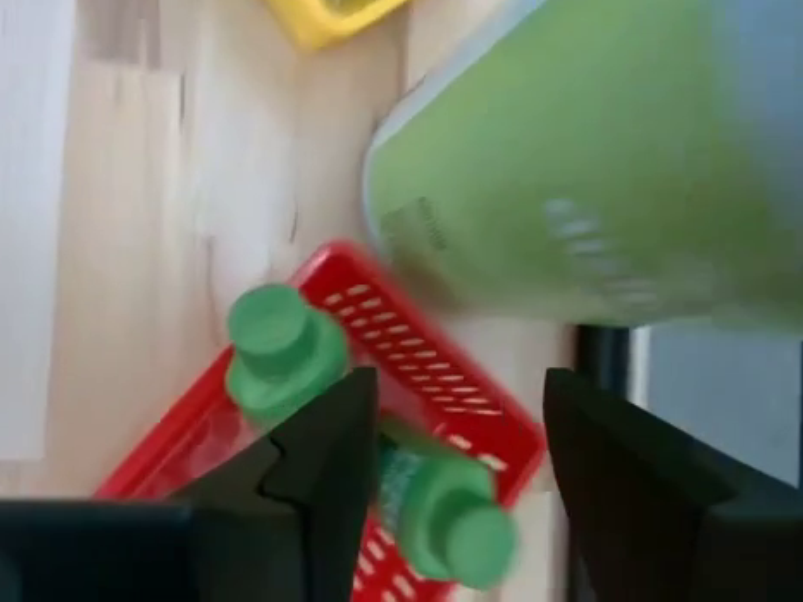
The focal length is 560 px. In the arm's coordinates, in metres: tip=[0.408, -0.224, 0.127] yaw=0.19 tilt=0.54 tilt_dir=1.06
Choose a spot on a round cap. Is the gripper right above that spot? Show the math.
Round cap: pixel (479, 540)
Going straight down, the gripper lands at: (319, 352)
Gap right in the picture ≈ 0.021 m
Gap up in the picture ≈ -0.045 m
Picture right, in the arm's axes = (cos(yaw), sin(yaw)) = (cos(0.19), sin(0.19)) = (0.982, 0.189)
Picture up, in the arm's axes = (-sin(yaw), cos(yaw)) = (-0.189, 0.982)
Move = gap right × picture right + gap up × picture up = 0.021 × (0.982, 0.189) + (-0.045) × (-0.189, 0.982) = (0.029, -0.040) m
Goal = tip + move = (0.408, -0.224) + (0.029, -0.040) = (0.437, -0.264) m
Distance to move = √(0.029² + (-0.040)²) = 0.049 m
Lined up (within 0.02 m)? 0.049 ≥ 0.02, so no
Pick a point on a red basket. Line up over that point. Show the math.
Red basket: pixel (436, 383)
Going straight down, the gripper lands at: (319, 352)
Gap right in the picture ≈ 0.041 m
Gap up in the picture ≈ -0.012 m
Picture right, in the arm's axes = (cos(yaw), sin(yaw)) = (cos(0.19), sin(0.19)) = (0.982, 0.189)
Picture up, in the arm's axes = (-sin(yaw), cos(yaw)) = (-0.189, 0.982)
Move = gap right × picture right + gap up × picture up = 0.041 × (0.982, 0.189) + (-0.012) × (-0.189, 0.982) = (0.043, -0.004) m
Goal = tip + move = (0.408, -0.224) + (0.043, -0.004) = (0.451, -0.228) m
Distance to move = √(0.043² + (-0.004)²) = 0.043 m
Lined up before moving (within 0.02 m)? 0.043 ≥ 0.02, so no
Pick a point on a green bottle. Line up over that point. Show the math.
Green bottle: pixel (292, 357)
Going straight down, the gripper lands at: (319, 352)
Gap right in the picture ≈ -0.027 m
Gap up in the picture ≈ 0.004 m
Picture right, in the arm's axes = (cos(yaw), sin(yaw)) = (cos(0.19), sin(0.19)) = (0.982, 0.189)
Picture up, in the arm's axes = (-sin(yaw), cos(yaw)) = (-0.189, 0.982)
Move = gap right × picture right + gap up × picture up = -0.027 × (0.982, 0.189) + 0.004 × (-0.189, 0.982) = (-0.027, -0.001) m
Goal = tip + move = (0.408, -0.224) + (-0.027, -0.001) = (0.381, -0.225) m
Distance to move = √((-0.027)² + (-0.001)²) = 0.027 m
Lined up before moving (within 0.02 m)? 0.027 ≥ 0.02, so no
